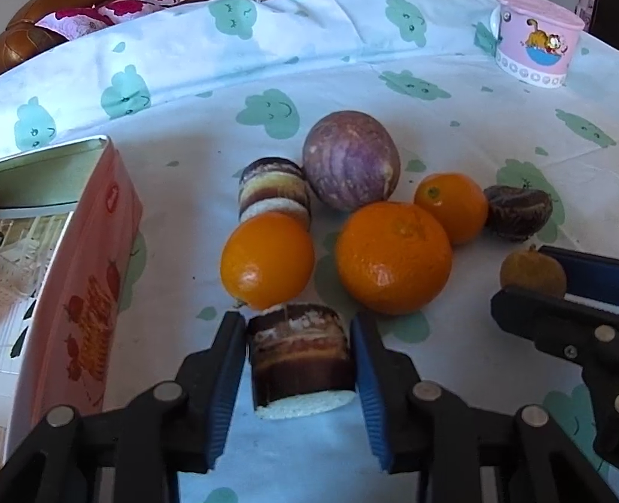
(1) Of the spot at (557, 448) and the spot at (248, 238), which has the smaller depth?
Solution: spot at (557, 448)
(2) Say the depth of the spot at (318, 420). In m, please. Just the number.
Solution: 0.119
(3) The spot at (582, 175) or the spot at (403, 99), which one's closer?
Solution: spot at (582, 175)
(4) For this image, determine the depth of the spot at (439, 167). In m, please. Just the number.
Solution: 0.205
